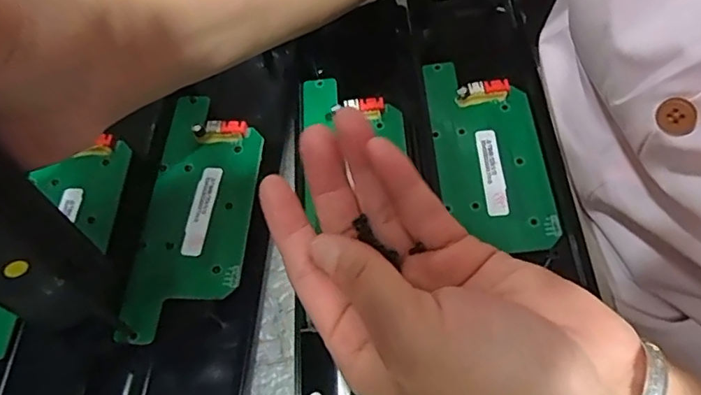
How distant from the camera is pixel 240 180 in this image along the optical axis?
28.7 cm

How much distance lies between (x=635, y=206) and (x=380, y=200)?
128mm

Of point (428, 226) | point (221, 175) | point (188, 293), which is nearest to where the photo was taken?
point (428, 226)

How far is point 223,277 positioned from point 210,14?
0.407ft

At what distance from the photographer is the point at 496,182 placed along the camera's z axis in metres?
0.27

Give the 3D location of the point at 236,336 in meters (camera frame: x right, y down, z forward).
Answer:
(-0.054, 0.066, 0.261)

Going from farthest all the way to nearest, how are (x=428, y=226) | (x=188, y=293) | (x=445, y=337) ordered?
1. (x=188, y=293)
2. (x=428, y=226)
3. (x=445, y=337)

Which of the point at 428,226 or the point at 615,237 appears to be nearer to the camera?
the point at 428,226

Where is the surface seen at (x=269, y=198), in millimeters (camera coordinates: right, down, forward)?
(-31, 0, 206)

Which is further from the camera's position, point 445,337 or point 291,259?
point 291,259

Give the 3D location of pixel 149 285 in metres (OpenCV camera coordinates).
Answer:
(-0.097, 0.042, 0.265)

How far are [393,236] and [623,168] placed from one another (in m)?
0.14

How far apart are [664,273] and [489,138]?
11.1cm

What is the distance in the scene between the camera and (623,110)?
187mm

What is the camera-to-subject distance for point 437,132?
11.36 inches

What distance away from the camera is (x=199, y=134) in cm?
29.7

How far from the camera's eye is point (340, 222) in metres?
0.20

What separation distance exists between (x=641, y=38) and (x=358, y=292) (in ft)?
0.40

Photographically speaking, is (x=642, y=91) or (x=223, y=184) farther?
(x=223, y=184)

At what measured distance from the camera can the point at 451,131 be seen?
0.943ft

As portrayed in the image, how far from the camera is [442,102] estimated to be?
0.30m

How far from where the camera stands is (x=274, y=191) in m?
0.20

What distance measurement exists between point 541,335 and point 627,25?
4.05 inches
